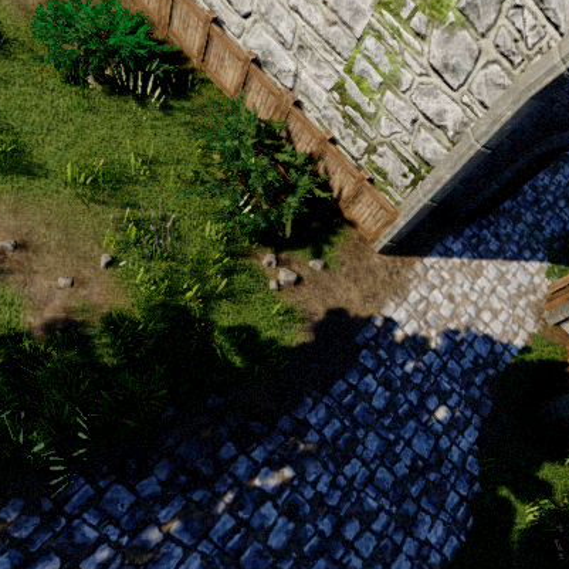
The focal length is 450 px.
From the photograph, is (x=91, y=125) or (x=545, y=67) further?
(x=91, y=125)

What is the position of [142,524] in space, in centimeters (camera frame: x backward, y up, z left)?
(-574, -303, 175)

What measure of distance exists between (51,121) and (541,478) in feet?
35.4

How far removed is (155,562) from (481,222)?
989 cm

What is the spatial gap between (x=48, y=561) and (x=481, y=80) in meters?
8.28

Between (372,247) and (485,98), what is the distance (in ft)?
11.6

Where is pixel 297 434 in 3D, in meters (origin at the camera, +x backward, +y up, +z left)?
(-6.92, -2.36, -0.22)

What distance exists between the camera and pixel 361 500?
6751 mm

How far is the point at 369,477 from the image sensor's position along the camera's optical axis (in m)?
6.97

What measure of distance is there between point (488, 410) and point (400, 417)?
2128 mm

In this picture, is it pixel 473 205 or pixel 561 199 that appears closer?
pixel 473 205

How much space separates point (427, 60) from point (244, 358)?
5293 mm

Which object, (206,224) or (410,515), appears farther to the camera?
(206,224)

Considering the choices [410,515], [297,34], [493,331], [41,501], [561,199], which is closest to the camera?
[41,501]

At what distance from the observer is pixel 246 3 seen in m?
8.52

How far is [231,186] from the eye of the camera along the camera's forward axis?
7.81 metres

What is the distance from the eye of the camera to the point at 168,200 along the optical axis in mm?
8135

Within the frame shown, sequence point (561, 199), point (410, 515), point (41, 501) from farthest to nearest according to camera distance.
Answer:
1. point (561, 199)
2. point (410, 515)
3. point (41, 501)

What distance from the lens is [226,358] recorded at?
714 centimetres

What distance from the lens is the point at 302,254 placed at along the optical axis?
338 inches

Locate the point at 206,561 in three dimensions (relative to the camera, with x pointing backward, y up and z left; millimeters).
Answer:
(-5744, -3580, 986)

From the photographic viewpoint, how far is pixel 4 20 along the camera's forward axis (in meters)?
8.71

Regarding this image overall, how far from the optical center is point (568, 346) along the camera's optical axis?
9.99 metres
